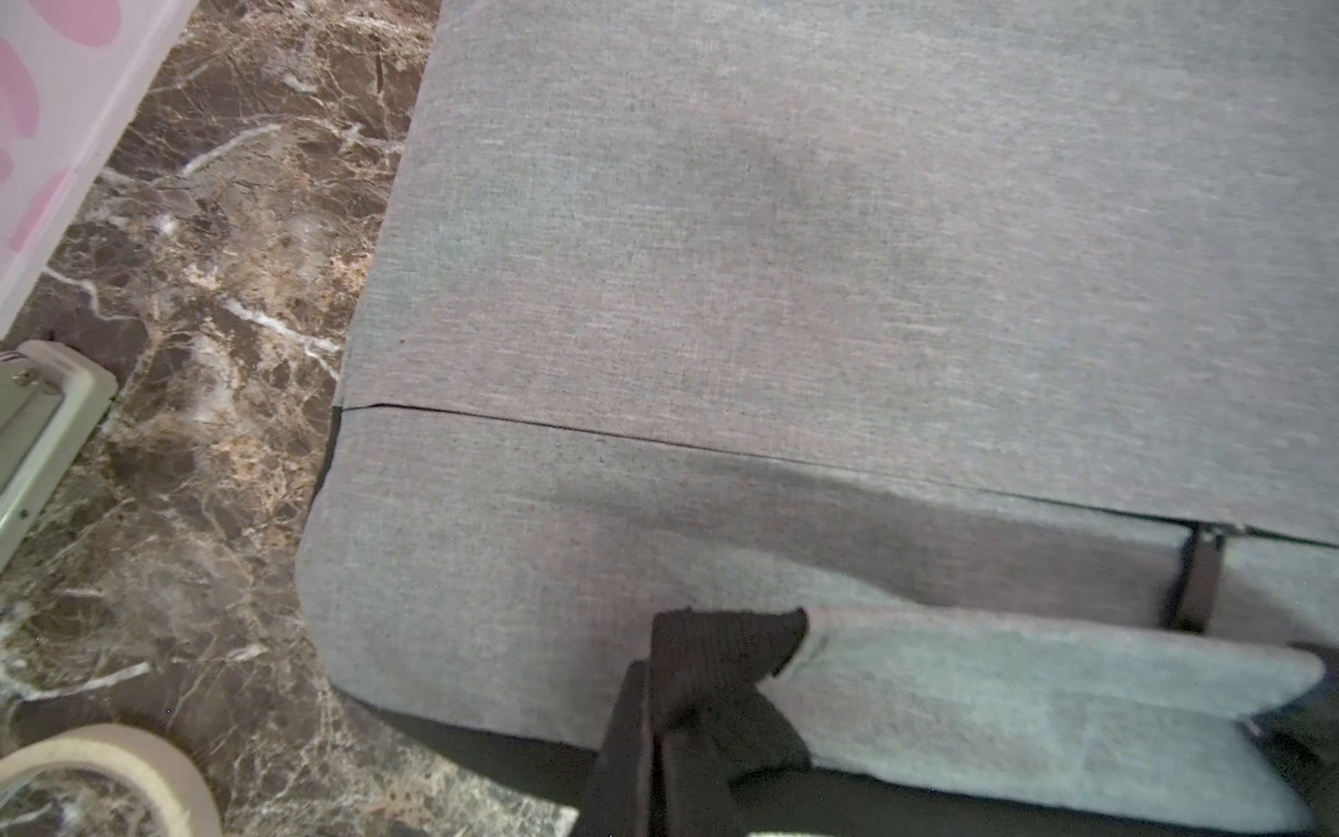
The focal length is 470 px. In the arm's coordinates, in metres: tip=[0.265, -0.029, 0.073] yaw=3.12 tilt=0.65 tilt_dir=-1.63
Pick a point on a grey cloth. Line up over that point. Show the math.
Grey cloth: at (927, 239)
Spot straight below the gripper: (655, 682)
Offset right in the picture ≈ 0.073 m
Offset up in the picture ≈ 0.098 m
Picture right, in the arm's axes = (cos(yaw), sin(yaw)) = (cos(3.12), sin(3.12)) = (-1.000, 0.022)
Picture up, in the arm's axes = (-sin(yaw), cos(yaw)) = (-0.022, -1.000)
Move = offset right × picture right + offset up × picture up = 0.073 × (-1.000, 0.022) + 0.098 × (-0.022, -1.000) = (-0.075, -0.096) m
Target = tip + move = (0.265, -0.029) + (-0.075, -0.096) = (0.190, -0.125) m
Distance to move = √((-0.075)² + (-0.096)²) = 0.122 m
Lined up to begin with (within 0.02 m)? 0.122 ≥ 0.02, so no
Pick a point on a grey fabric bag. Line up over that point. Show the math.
Grey fabric bag: at (848, 306)
Spot straight below the gripper: (655, 682)
Offset right in the picture ≈ 0.051 m
Offset up in the picture ≈ 0.080 m
Picture right, in the arm's axes = (cos(yaw), sin(yaw)) = (cos(3.12), sin(3.12)) = (-1.000, 0.022)
Picture up, in the arm's axes = (-sin(yaw), cos(yaw)) = (-0.022, -1.000)
Move = offset right × picture right + offset up × picture up = 0.051 × (-1.000, 0.022) + 0.080 × (-0.022, -1.000) = (-0.053, -0.079) m
Target = tip + move = (0.265, -0.029) + (-0.053, -0.079) = (0.212, -0.108) m
Distance to move = √((-0.053)² + (-0.079)²) = 0.095 m
Lined up to begin with (within 0.02 m)? 0.095 ≥ 0.02, so no
